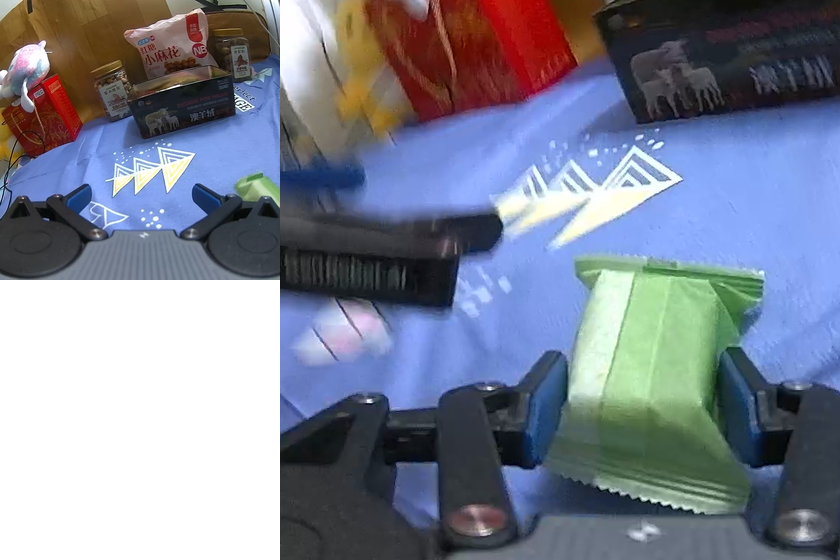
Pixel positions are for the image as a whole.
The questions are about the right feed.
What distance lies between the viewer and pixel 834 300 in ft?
0.486

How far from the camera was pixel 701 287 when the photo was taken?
0.461 ft

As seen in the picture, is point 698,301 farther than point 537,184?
No

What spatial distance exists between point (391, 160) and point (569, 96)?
23.9cm

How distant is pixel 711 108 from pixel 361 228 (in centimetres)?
23.1

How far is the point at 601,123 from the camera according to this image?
0.381m

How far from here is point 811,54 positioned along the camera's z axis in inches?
9.51

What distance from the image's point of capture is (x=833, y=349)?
13.5cm

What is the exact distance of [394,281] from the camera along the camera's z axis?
16.1 cm

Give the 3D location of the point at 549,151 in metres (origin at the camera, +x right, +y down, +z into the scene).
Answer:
(-0.009, -0.091, 0.383)

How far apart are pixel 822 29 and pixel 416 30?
1.590 ft

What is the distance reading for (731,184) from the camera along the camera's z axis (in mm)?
233

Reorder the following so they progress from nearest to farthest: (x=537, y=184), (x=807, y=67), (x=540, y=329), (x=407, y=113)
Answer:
(x=540, y=329) → (x=807, y=67) → (x=537, y=184) → (x=407, y=113)

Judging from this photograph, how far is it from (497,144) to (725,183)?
26.1 cm

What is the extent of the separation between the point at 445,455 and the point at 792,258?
0.142 m

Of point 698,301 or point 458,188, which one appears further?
point 458,188

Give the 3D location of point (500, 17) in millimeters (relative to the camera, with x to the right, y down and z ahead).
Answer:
(-69, -270, 522)

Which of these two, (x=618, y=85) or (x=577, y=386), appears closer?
(x=577, y=386)

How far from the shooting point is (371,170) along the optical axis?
62.1cm

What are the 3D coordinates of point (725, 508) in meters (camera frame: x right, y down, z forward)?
(0.035, 0.052, 0.112)

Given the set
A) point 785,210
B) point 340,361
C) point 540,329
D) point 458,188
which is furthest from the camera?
point 458,188

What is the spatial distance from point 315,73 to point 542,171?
0.720 meters

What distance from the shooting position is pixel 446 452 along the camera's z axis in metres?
0.077
